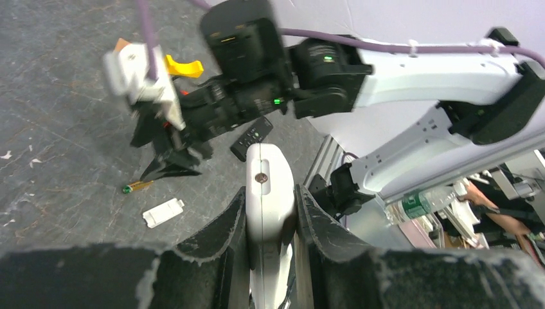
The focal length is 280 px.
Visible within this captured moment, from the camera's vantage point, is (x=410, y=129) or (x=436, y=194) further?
(x=436, y=194)

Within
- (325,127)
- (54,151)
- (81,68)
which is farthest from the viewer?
(325,127)

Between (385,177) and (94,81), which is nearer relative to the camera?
(94,81)

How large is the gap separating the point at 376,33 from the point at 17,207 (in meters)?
0.74

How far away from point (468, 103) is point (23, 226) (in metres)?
0.54

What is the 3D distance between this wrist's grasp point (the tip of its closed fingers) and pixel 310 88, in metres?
0.16

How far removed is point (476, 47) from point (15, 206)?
1.737 feet

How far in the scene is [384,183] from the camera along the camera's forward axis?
502mm

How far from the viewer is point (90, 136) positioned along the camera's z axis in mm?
376

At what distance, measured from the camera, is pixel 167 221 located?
39.4 centimetres

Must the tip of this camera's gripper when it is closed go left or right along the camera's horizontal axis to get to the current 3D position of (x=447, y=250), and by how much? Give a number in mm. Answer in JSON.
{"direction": "right", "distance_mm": 23}

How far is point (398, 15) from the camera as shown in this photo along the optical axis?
2.117ft

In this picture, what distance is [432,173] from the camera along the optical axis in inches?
31.54

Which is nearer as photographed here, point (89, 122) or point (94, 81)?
point (89, 122)

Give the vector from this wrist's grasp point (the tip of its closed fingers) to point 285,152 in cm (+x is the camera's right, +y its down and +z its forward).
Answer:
(2.3, -2.4, 51.8)

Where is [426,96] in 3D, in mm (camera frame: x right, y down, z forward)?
(173, -68, 319)

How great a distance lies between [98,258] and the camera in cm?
3.3

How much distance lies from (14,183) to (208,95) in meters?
0.23

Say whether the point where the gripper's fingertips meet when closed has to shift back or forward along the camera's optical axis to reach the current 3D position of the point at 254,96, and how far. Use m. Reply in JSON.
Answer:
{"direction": "forward", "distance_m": 0.138}

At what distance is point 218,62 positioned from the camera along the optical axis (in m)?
0.25

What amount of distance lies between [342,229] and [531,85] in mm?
344

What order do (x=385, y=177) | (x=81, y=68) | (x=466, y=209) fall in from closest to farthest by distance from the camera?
(x=81, y=68), (x=385, y=177), (x=466, y=209)

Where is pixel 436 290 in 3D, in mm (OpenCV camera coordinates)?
(18, 15, 31)

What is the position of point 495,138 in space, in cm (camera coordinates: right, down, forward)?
(29.3, -2.3, 37.0)

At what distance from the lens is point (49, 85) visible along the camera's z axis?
37.1 centimetres

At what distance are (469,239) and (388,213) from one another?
0.76 m

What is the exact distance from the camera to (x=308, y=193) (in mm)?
126
